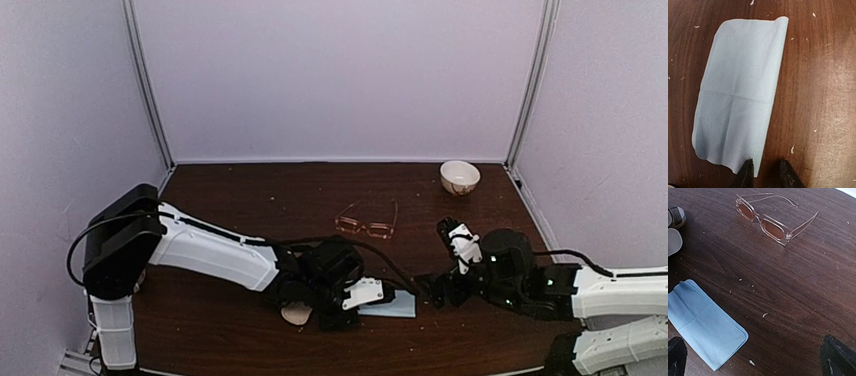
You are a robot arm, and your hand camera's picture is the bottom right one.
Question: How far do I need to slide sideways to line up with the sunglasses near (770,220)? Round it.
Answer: right: 3 cm

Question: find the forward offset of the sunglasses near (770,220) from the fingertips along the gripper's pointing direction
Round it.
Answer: roughly 21 cm

